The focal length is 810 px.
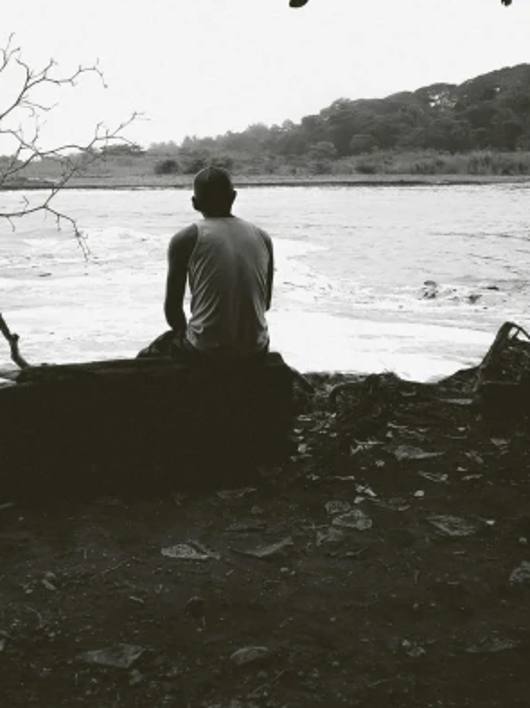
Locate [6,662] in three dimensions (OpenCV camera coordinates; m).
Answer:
(-0.84, 0.98, 2.71)

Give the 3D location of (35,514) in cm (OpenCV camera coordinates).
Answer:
(-106, 73, 379)

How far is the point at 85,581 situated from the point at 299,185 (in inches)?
1720

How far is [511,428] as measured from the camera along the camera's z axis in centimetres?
503

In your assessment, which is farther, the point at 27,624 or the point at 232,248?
the point at 232,248

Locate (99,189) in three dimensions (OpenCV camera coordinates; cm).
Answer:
(-940, -935, 4473)

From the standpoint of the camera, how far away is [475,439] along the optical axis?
4.91 metres

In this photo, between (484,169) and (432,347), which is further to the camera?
(484,169)

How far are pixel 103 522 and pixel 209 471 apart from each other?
27.6 inches

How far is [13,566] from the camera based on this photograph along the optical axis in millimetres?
3312

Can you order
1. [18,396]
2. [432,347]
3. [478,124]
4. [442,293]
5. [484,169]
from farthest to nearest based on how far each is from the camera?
[478,124], [484,169], [442,293], [432,347], [18,396]

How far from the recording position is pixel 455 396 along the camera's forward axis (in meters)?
5.75

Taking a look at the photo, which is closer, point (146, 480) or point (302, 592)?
point (302, 592)

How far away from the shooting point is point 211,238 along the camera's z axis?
4122 mm

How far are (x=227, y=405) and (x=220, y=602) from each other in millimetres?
1316

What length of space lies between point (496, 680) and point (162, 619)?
113cm

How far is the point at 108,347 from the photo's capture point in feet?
30.8

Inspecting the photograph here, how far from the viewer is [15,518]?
3.74 m

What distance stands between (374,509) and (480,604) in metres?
0.90

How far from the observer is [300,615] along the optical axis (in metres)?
3.05

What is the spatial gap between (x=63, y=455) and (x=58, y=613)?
1.15 meters

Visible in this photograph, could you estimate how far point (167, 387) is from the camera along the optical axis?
4.14m

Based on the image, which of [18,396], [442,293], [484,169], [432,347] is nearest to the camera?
[18,396]
